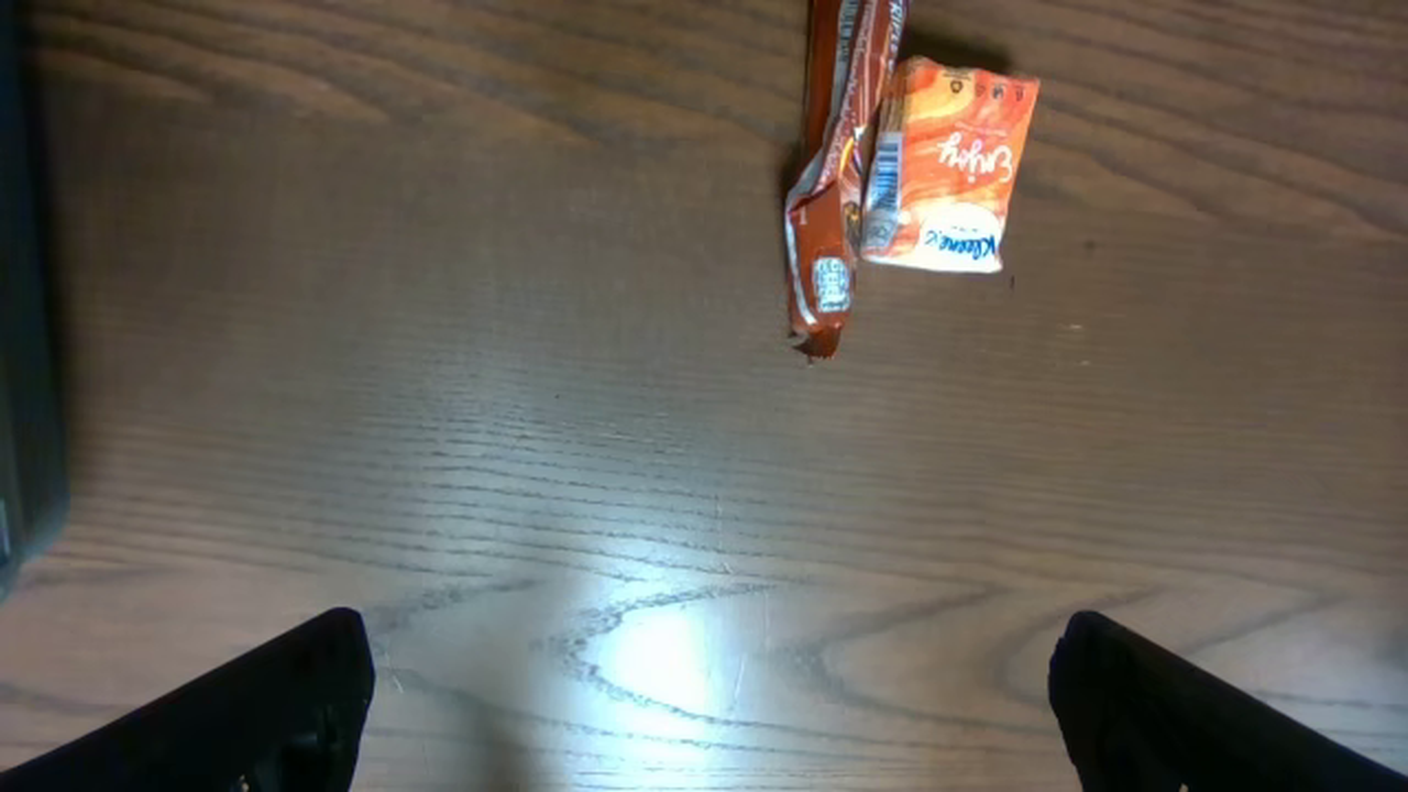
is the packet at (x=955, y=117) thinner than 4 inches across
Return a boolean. true
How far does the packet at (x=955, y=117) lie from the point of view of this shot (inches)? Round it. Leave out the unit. 10
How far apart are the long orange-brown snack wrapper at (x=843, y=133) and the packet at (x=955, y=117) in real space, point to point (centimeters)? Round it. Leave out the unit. 4
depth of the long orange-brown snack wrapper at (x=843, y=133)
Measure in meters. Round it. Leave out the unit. 0.25
